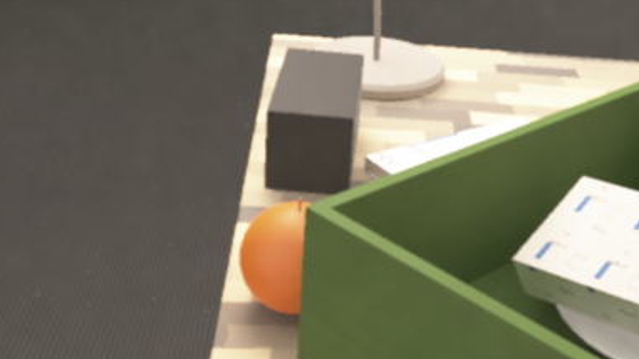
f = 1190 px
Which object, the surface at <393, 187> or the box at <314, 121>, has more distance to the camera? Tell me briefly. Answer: The box at <314, 121>, I'd say.
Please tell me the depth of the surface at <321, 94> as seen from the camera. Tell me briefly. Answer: The depth is 105.4 cm.
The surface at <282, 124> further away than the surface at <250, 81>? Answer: no
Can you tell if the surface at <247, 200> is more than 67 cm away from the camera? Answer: yes
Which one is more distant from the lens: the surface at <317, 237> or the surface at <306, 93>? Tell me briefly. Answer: Probably the surface at <306, 93>.
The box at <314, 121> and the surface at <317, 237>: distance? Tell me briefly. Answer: About 26.2 cm apart.
